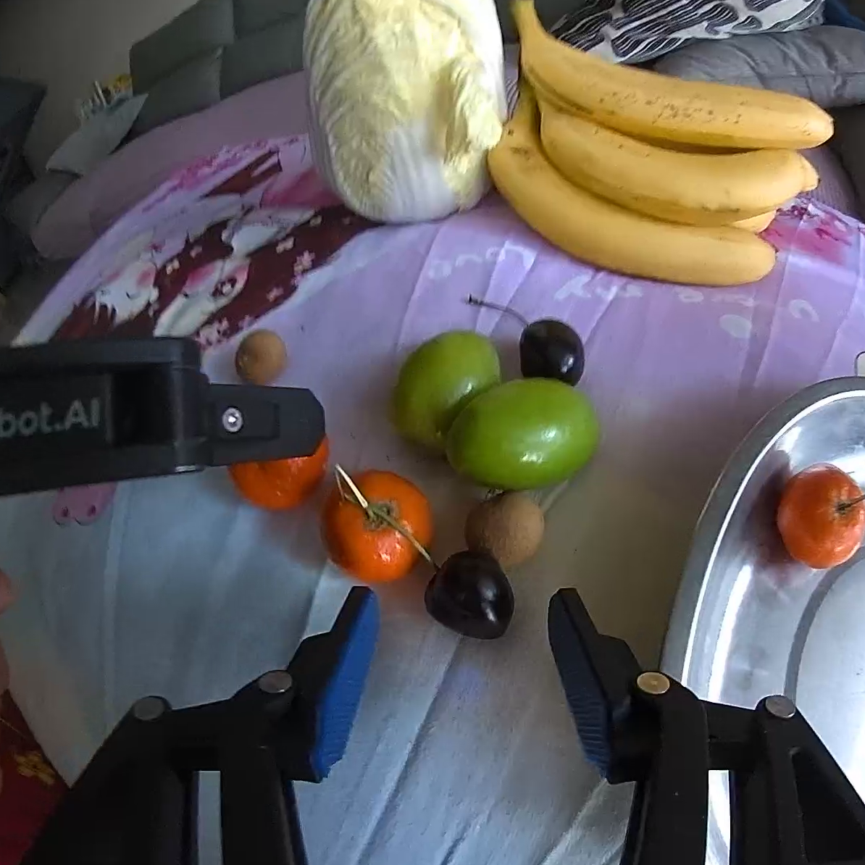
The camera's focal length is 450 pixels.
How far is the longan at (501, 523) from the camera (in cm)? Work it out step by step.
Actual size ≈ 2.4 cm
Edges: (473, 508), (539, 544)
Size in the image = sqrt((539 - 473)^2 + (544 - 508)^2) = 75 px
Distance = focal length * actual size / size in the image = 450 * 2.4 / 75 = 14.4 cm
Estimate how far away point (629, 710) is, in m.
0.070
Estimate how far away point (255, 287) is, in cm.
23.8
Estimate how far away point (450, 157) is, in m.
0.160
